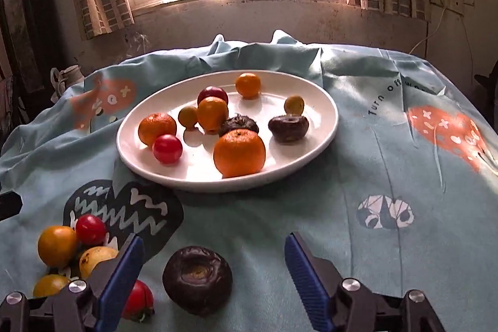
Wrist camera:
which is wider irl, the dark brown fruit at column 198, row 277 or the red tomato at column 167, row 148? dark brown fruit
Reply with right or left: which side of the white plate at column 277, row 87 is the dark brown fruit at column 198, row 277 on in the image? left
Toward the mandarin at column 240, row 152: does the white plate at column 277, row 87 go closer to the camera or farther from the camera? closer
